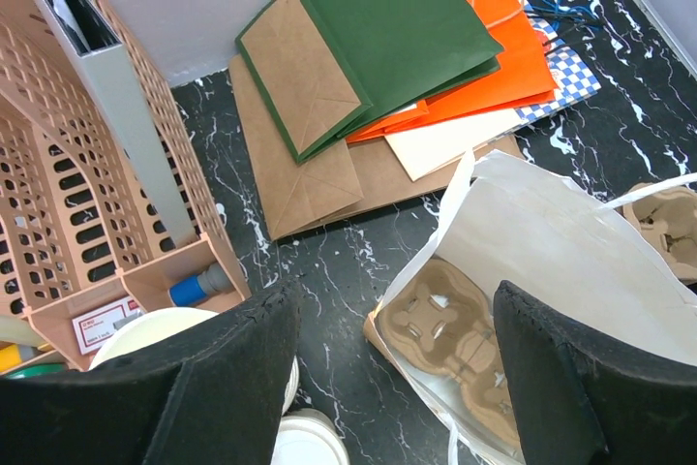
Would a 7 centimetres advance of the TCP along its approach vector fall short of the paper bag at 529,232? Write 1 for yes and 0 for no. 1
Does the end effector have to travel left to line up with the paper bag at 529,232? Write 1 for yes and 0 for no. 0
